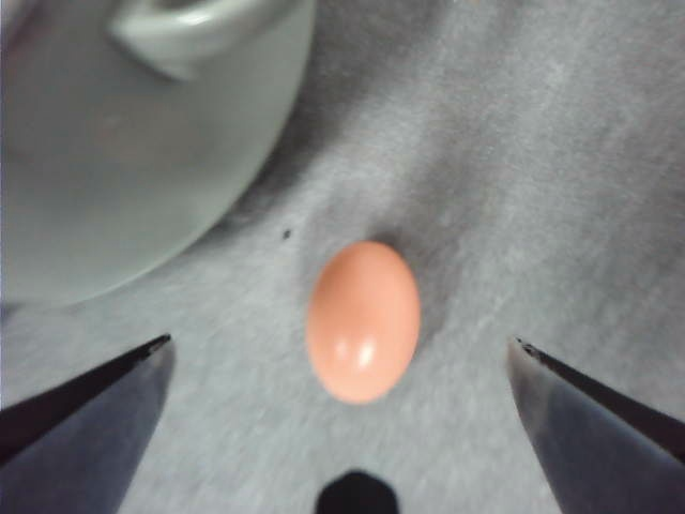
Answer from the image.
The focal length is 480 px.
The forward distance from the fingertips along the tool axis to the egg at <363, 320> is 3 centimeters.
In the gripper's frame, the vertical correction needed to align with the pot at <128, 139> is 6 centimeters up.
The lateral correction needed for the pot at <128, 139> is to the left.
